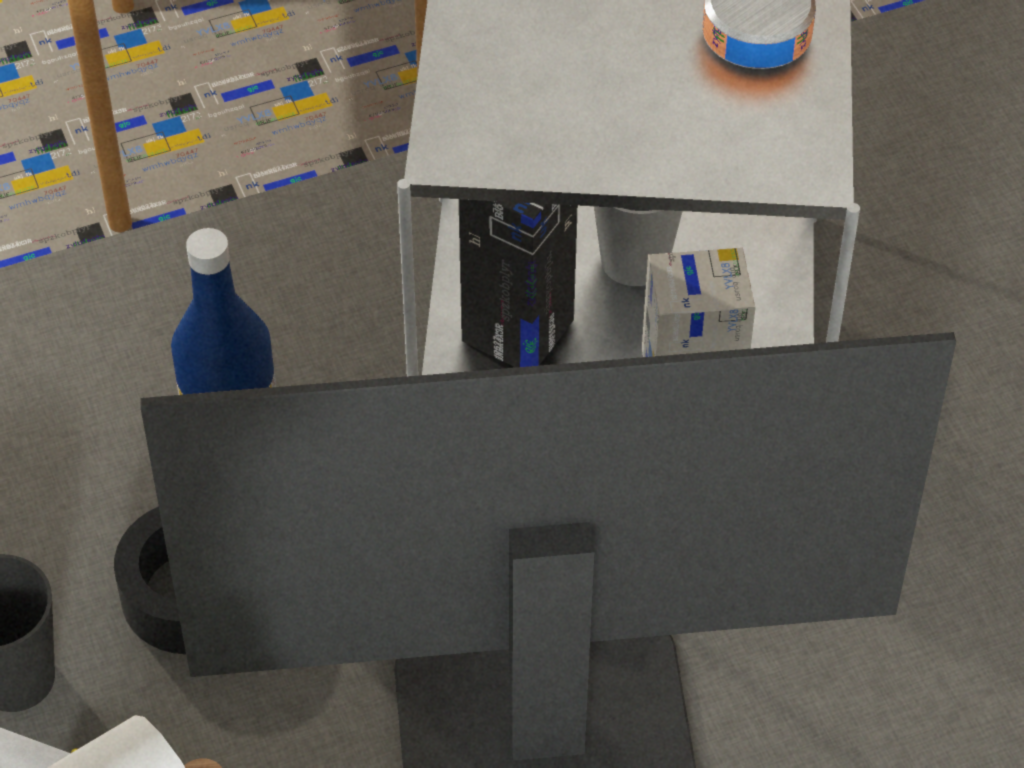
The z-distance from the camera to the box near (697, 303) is 6.7ft.
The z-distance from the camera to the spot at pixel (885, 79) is 7.8ft.
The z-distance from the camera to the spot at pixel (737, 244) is 7.3ft.
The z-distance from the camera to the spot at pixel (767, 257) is 7.3ft.
